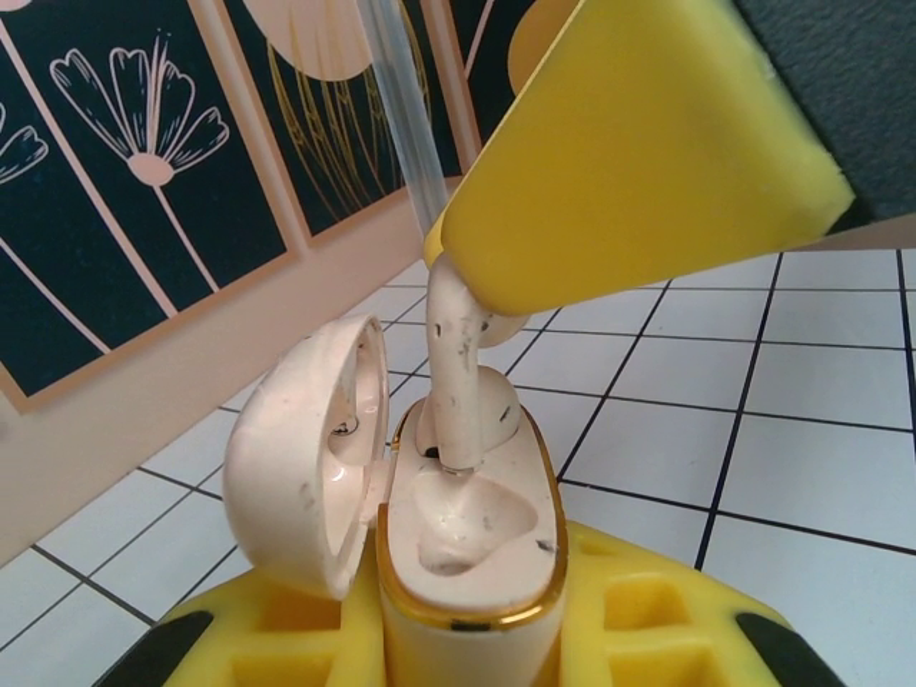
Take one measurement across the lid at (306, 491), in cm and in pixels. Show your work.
Physical span ≈ 3.0 cm
Edge pixels: (306, 339), (306, 591)
Span in pixels = 591 − 339 = 252 px
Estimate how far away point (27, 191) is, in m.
0.461
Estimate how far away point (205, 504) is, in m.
0.467
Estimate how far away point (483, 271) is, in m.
0.067
